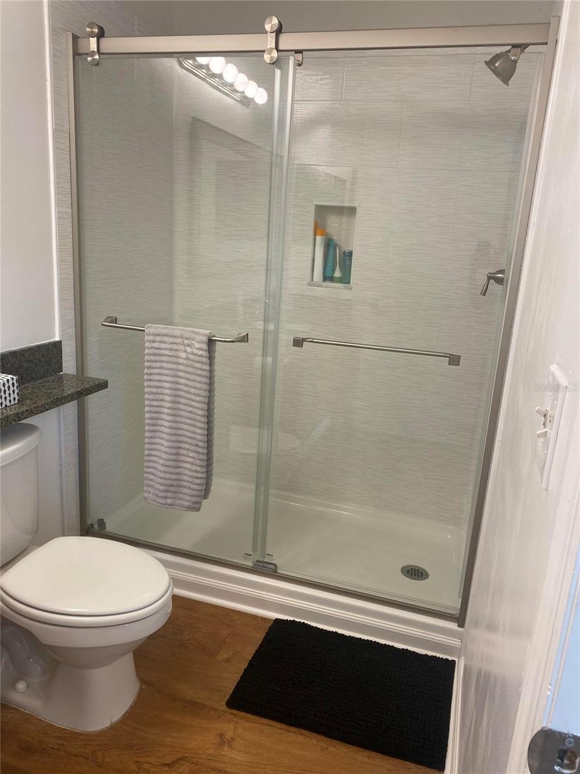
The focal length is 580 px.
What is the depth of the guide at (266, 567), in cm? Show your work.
Opposite edges: (252, 563), (277, 569)
Actual size ≈ 9.5 cm
Size in pixels = √((277 − 252)² + (569 − 563)²) = 26 px
Depth = focal length × actual size ÷ size in pixels = 580 × 9.5 ÷ 26 = 211.9 cm
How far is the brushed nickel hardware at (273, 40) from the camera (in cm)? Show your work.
Opposite edges: (273, 15), (271, 65)
Actual size ≈ 14.9 cm
Size in pixels = √((273 − 271)² + (65 − 15)²) = 50 px
Depth = focal length × actual size ÷ size in pixels = 580 × 14.9 ÷ 50 = 172.8 cm
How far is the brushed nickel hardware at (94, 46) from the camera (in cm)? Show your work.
Opposite edges: (95, 23), (95, 65)
Actual size ≈ 14.0 cm
Size in pixels = 65 − 23 = 42 px
Depth = focal length × actual size ÷ size in pixels = 580 × 14.0 ÷ 42 = 193.3 cm
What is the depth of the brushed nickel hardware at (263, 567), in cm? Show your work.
Opposite edges: (253, 562), (277, 569)
Actual size ≈ 9.4 cm
Size in pixels = √((277 − 253)² + (569 − 562)²) = 25 px
Depth = focal length × actual size ÷ size in pixels = 580 × 9.4 ÷ 25 = 218.1 cm
